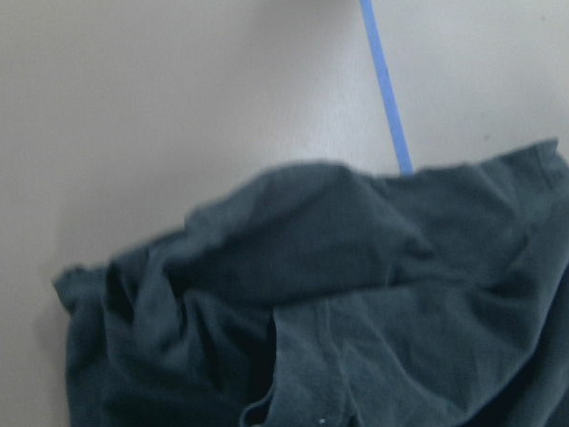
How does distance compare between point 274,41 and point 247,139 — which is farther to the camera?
point 274,41

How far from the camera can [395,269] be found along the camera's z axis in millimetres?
255

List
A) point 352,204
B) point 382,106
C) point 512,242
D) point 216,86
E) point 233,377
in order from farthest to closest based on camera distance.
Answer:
point 382,106
point 216,86
point 512,242
point 352,204
point 233,377

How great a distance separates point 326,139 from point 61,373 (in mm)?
223

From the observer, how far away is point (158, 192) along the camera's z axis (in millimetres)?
275

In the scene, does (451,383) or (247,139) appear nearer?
(451,383)

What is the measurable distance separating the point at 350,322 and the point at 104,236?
0.15 metres

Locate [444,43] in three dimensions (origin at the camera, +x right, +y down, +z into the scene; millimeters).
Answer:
(148, -157, 404)

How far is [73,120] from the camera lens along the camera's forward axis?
0.28 metres

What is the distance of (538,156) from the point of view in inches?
12.65

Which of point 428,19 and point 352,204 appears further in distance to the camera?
point 428,19

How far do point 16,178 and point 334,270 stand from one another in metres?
0.19

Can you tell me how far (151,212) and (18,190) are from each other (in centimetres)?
7.5

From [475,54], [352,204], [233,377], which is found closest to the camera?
[233,377]

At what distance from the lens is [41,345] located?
0.733 ft

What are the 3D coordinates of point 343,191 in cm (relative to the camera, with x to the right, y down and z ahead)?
(3.4, -1.3, 25.5)

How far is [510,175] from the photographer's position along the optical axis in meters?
0.31

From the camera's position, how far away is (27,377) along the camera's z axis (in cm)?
21.6

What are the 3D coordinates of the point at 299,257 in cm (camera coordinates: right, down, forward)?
(0.8, 2.5, 24.4)

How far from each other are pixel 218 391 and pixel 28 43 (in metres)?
0.26

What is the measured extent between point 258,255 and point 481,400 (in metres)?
0.14

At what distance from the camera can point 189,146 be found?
0.966 ft

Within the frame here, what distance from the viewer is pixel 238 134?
308 millimetres
